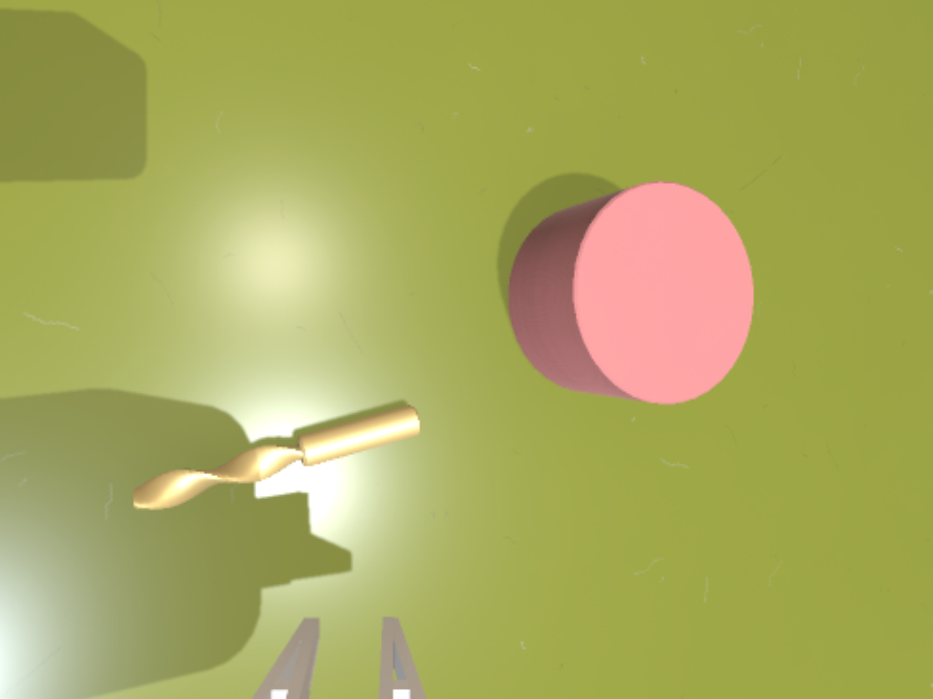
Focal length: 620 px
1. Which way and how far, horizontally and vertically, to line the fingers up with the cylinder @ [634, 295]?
right 64 millimeters; up 68 millimeters
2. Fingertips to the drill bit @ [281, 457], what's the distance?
39 millimeters
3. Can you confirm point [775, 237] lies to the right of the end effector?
yes
